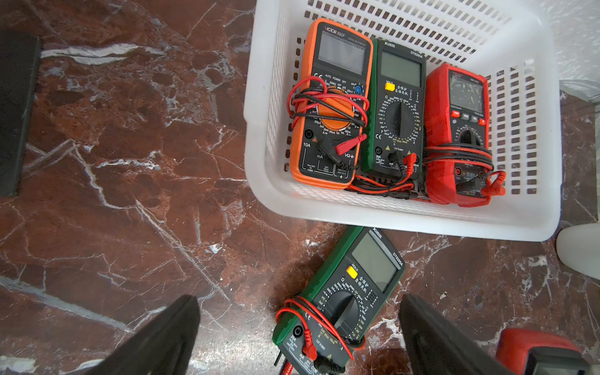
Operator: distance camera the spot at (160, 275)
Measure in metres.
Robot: From where the picture was taken, the spot at (160, 275) is about 0.218 m away.
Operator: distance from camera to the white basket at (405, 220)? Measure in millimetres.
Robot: The white basket at (405, 220) sits 180 mm from the camera.
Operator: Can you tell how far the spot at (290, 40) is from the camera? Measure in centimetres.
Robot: The spot at (290, 40) sits 27.0 cm from the camera.
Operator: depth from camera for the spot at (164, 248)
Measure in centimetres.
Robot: The camera is separated from the spot at (164, 248) by 22.1 cm.
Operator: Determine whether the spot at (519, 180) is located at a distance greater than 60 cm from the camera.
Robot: no
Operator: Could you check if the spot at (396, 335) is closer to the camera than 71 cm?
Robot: yes
